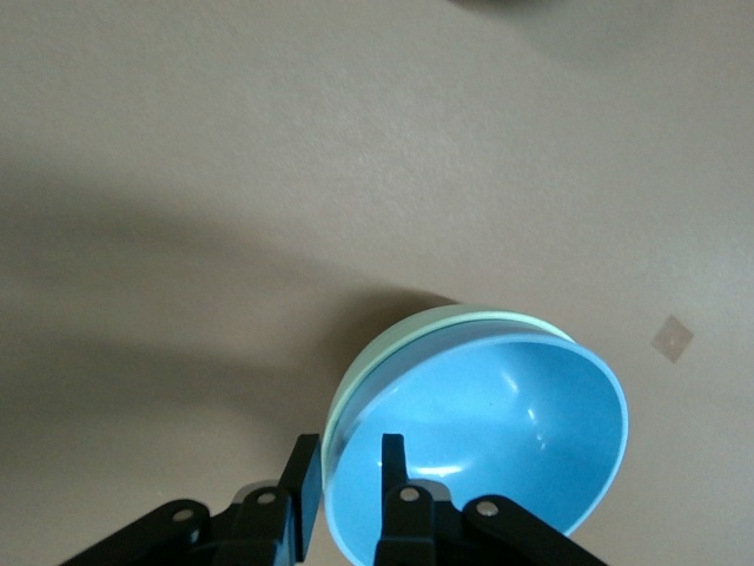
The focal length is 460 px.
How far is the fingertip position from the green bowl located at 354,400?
I estimate 22 mm.
